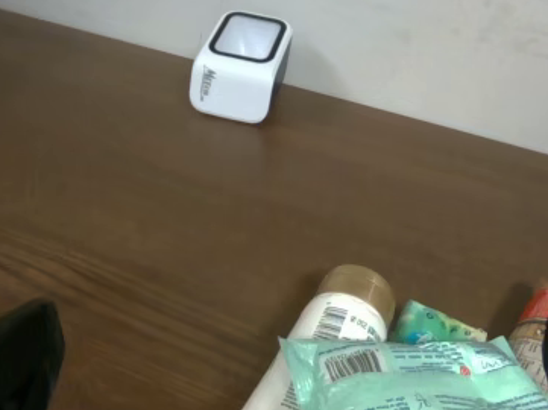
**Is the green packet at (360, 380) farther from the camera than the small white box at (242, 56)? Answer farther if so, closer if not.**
Closer

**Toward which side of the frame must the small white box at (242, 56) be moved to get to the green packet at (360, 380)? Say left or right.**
Right

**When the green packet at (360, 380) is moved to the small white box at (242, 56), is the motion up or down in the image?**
Up

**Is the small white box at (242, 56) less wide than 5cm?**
Nope

